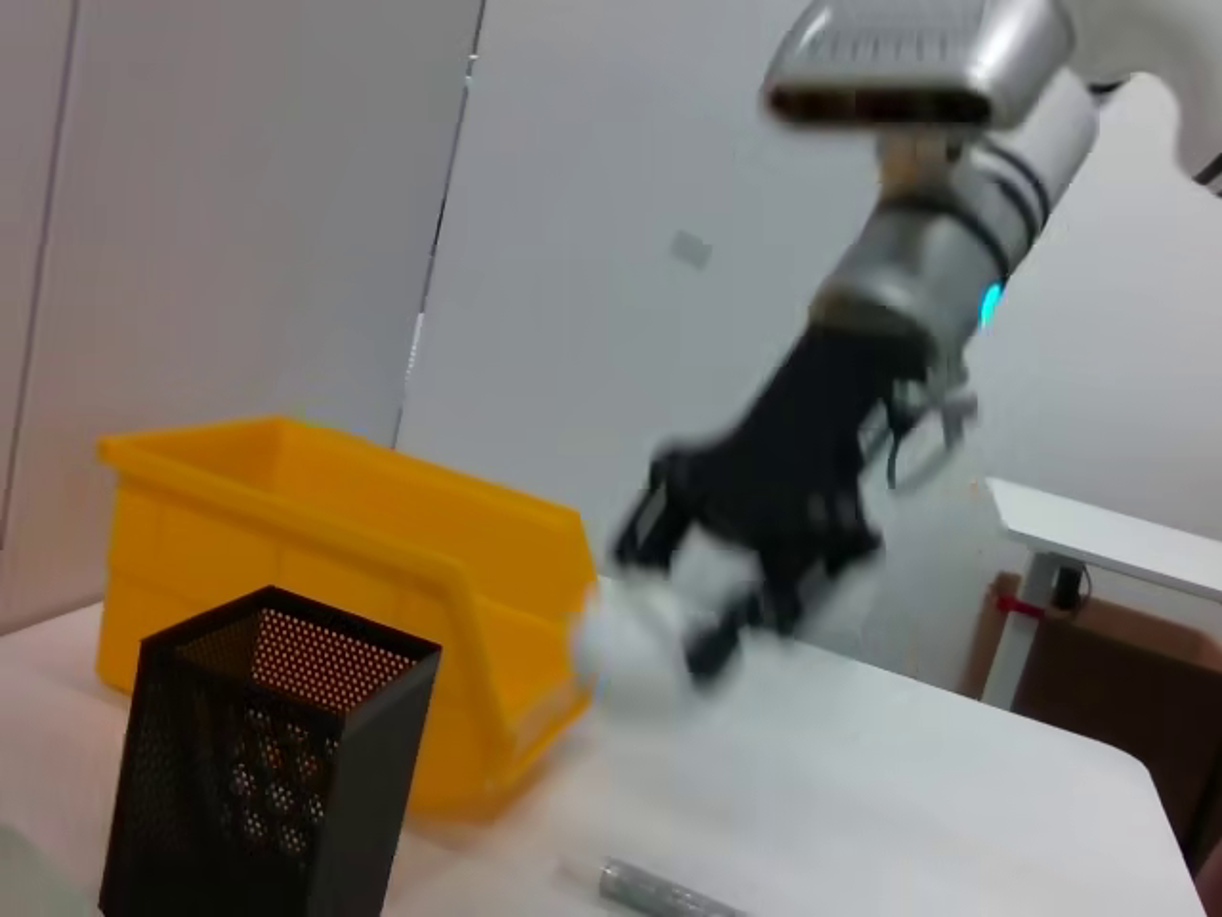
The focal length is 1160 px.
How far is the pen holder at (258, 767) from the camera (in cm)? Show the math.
Real size: about 9.8 cm
Edges: (125, 740), (410, 789)
Apparent size = sqrt((410 - 125)^2 + (789 - 740)^2) = 289 px
Depth = focal length * real size / apparent size = 1160 * 9.8 / 289 = 39.3 cm
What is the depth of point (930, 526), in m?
2.622
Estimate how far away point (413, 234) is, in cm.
88.2
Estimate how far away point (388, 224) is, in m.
0.842
